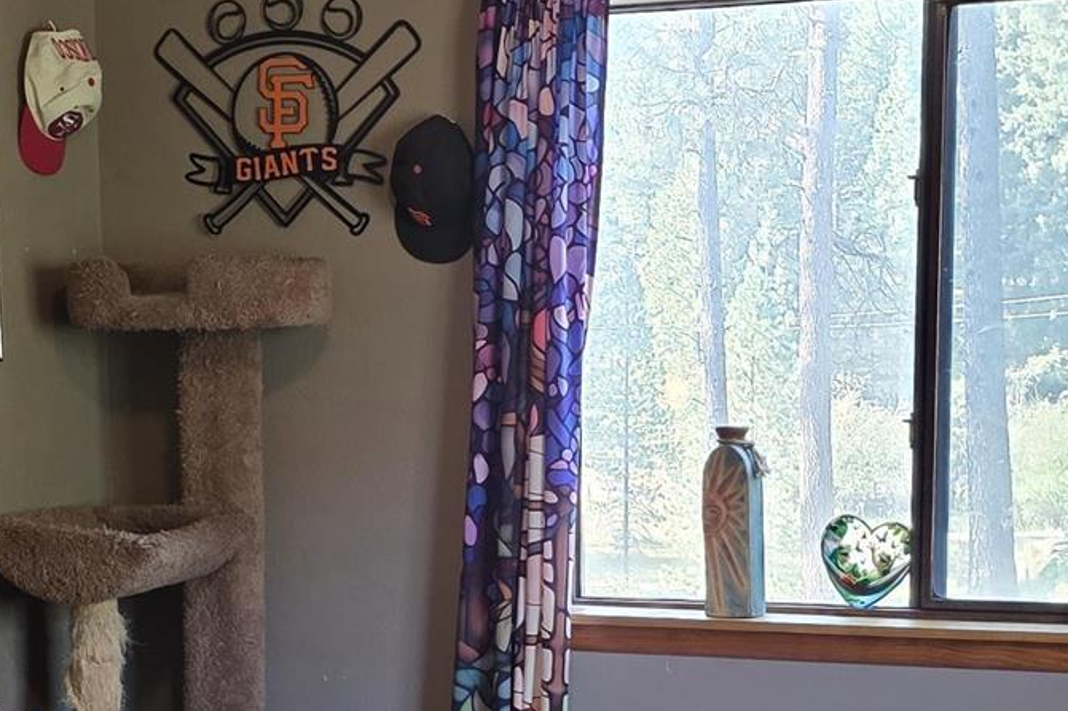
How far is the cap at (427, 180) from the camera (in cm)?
482.2
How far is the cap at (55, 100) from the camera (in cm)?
492.1
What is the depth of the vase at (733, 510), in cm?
475.9
